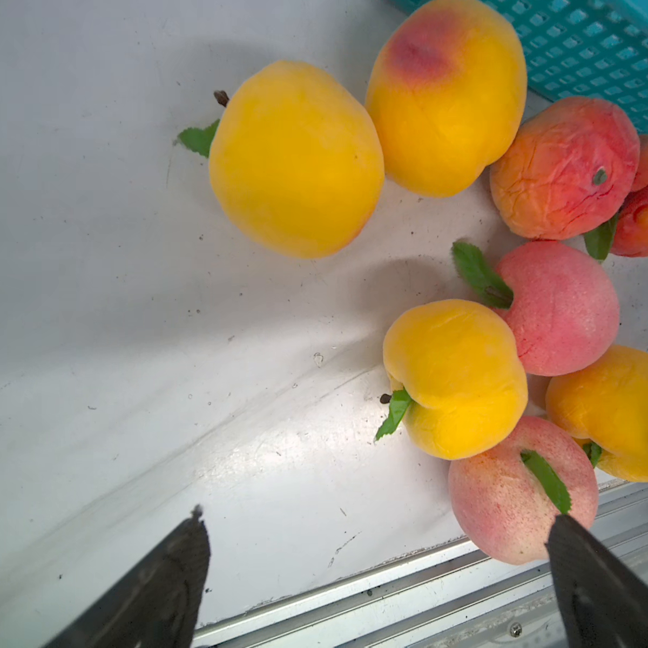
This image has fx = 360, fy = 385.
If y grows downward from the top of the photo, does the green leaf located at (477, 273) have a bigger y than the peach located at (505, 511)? No.
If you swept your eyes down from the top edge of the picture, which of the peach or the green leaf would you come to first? The green leaf.
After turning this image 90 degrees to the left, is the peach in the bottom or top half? Top.
